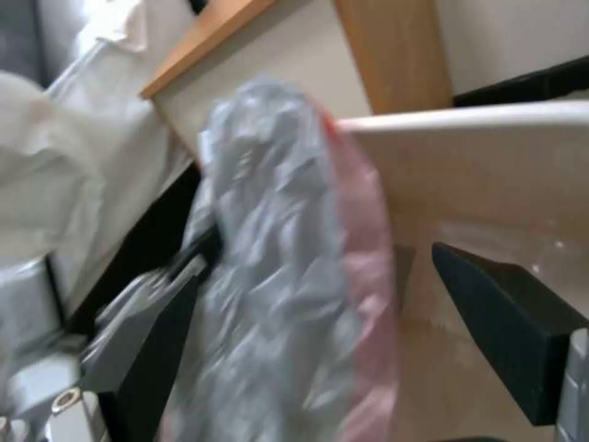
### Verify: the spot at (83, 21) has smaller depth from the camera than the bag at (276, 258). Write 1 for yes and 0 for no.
0

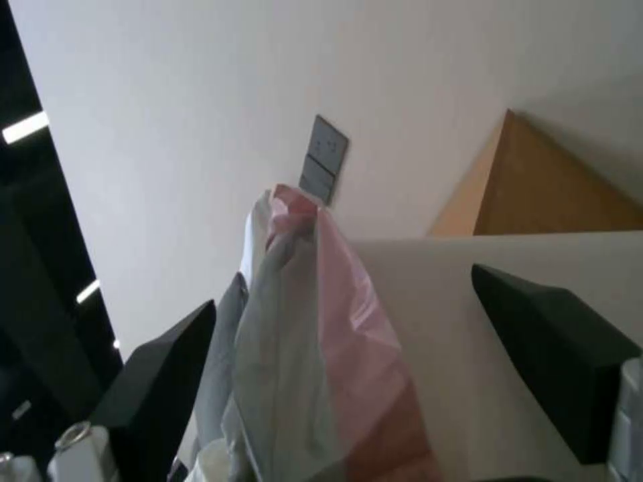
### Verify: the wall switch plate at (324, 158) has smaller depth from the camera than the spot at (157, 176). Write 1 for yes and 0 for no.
1

